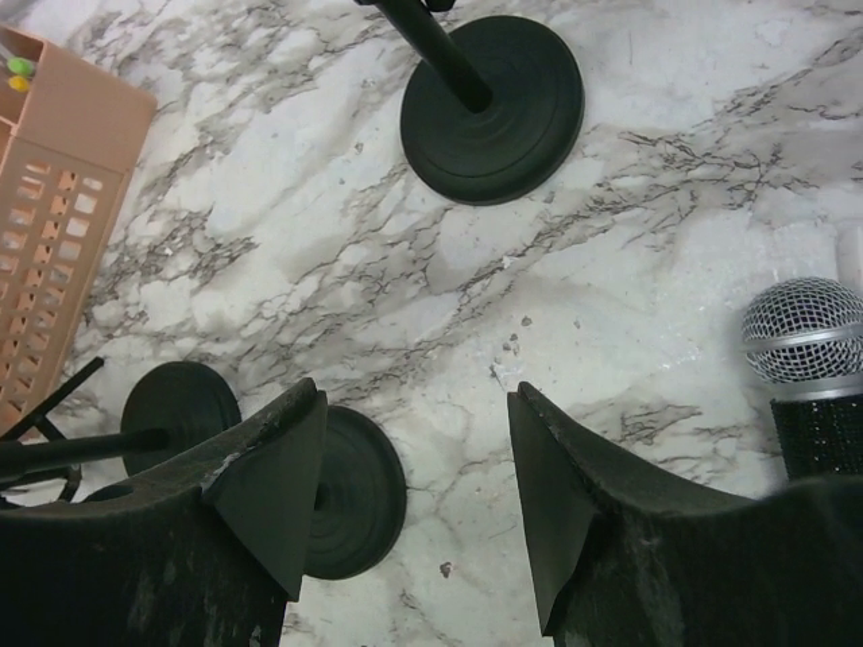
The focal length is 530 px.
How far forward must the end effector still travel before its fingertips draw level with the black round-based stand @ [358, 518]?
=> 3.8 centimetres
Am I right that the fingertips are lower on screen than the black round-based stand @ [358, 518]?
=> no
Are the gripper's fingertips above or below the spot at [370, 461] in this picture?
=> above
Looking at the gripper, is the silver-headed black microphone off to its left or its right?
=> right
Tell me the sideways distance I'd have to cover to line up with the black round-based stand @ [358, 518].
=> left by 4.2 centimetres
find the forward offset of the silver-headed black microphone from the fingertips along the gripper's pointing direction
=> 5.6 centimetres
